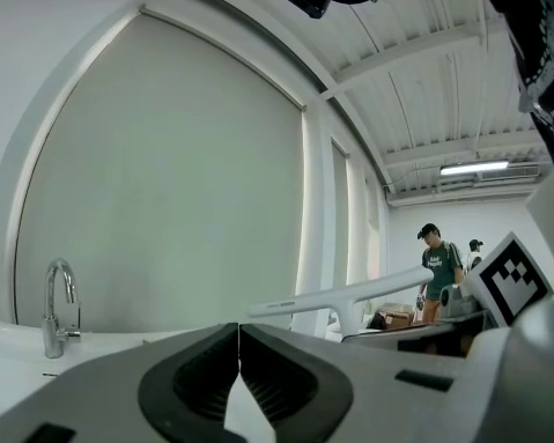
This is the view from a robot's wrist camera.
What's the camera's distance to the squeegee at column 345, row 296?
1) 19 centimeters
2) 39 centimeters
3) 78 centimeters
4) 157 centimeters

1)

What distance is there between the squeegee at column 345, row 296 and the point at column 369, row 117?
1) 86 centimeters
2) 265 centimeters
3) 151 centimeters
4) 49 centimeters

2)

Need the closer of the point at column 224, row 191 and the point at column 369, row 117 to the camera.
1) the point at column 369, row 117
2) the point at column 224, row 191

2)

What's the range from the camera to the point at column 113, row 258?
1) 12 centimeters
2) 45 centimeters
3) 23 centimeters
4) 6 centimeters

2)

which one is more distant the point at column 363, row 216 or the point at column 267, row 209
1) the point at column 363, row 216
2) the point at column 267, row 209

1)

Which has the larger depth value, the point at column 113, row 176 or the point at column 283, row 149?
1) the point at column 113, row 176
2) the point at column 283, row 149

2)

